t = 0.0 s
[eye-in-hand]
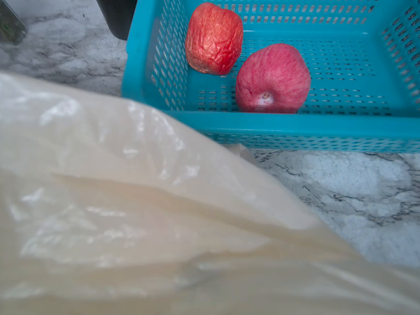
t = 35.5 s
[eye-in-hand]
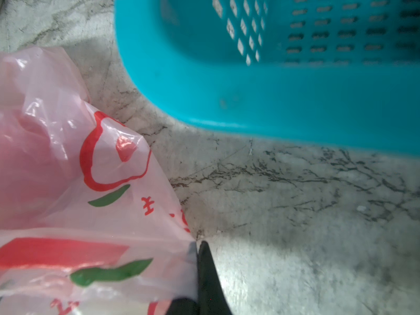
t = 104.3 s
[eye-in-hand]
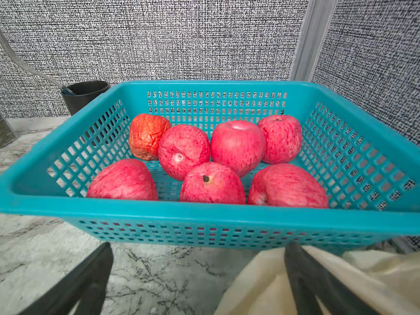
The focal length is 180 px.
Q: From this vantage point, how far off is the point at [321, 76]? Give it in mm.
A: 435mm
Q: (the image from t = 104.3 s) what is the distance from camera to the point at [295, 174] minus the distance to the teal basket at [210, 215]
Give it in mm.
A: 67mm
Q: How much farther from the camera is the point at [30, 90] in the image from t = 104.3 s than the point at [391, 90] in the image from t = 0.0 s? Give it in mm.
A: 160mm
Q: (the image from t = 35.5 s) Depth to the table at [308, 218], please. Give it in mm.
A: 126mm
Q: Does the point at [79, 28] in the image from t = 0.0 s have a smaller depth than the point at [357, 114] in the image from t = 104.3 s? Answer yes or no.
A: no
